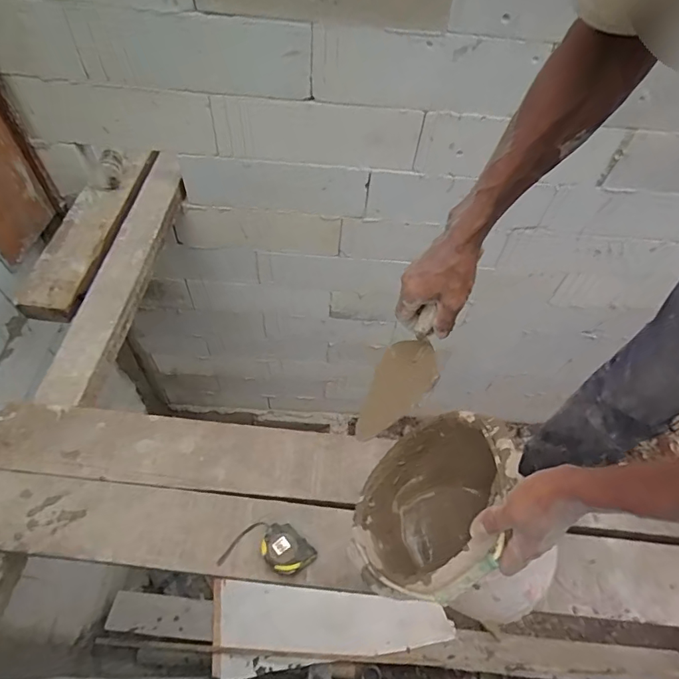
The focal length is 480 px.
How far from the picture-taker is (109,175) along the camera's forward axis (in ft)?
5.354

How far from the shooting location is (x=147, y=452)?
3.432 ft

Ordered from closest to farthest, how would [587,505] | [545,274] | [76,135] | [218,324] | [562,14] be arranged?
[587,505], [562,14], [76,135], [545,274], [218,324]

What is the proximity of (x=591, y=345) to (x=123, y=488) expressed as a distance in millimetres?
2130

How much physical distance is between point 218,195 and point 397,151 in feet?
2.092

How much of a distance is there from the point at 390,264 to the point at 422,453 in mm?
1196

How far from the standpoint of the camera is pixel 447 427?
81.0cm

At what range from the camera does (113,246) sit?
1504mm

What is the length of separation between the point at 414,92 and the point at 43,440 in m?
1.263

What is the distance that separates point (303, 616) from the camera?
7.731 feet

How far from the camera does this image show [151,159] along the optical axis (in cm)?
166.1

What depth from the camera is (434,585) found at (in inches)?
22.38

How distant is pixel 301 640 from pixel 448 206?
2106 millimetres

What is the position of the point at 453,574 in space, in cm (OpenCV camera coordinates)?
(13.2, 27.3, 56.1)

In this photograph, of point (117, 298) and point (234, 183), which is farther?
point (234, 183)

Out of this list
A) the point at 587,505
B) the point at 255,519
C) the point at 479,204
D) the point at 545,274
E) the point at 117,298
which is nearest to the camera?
the point at 587,505

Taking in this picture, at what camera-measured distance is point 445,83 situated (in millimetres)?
1294

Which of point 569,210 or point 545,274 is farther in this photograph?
point 545,274

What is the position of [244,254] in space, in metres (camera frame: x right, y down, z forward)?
(-0.388, -0.348, 1.967)

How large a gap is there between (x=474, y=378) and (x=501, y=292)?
69.6cm

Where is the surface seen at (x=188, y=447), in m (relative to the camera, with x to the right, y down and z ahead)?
(-0.328, 0.234, 1.047)

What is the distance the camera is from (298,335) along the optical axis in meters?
2.426

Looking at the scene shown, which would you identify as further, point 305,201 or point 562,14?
point 305,201
